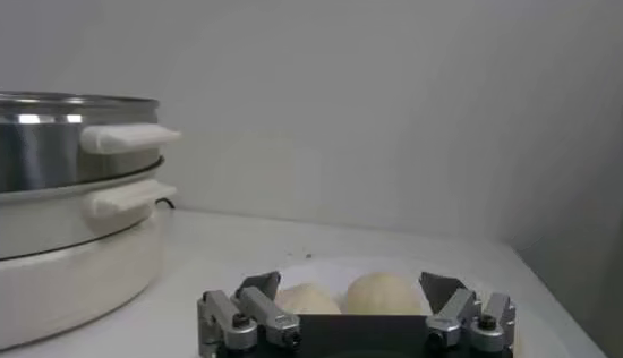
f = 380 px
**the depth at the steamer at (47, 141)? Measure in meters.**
0.310 meters

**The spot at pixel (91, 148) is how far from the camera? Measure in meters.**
0.324 meters

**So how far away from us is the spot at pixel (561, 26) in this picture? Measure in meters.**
0.560 meters

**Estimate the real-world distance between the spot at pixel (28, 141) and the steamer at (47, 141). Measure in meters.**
0.011 meters

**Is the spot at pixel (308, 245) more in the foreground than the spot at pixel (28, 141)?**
no

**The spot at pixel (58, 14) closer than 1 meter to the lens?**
yes

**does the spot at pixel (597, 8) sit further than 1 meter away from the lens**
no

